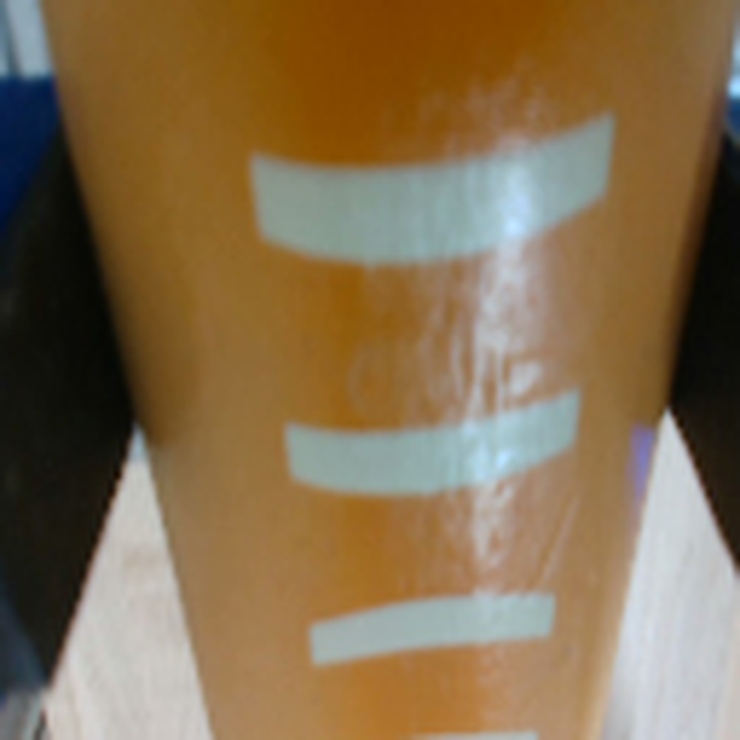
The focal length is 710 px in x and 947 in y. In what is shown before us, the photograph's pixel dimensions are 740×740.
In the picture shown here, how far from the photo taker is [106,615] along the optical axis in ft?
0.933

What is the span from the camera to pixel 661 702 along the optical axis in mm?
362

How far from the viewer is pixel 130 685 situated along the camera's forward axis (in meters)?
0.298

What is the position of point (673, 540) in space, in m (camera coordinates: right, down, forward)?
(0.138, 0.059, 0.327)

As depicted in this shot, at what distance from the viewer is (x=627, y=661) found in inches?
13.79

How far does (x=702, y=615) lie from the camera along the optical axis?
345 mm

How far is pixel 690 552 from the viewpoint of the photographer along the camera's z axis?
0.331 m

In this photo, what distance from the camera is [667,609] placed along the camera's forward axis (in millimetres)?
341

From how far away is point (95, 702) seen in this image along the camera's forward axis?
11.80 inches

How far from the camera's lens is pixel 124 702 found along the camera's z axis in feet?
0.989
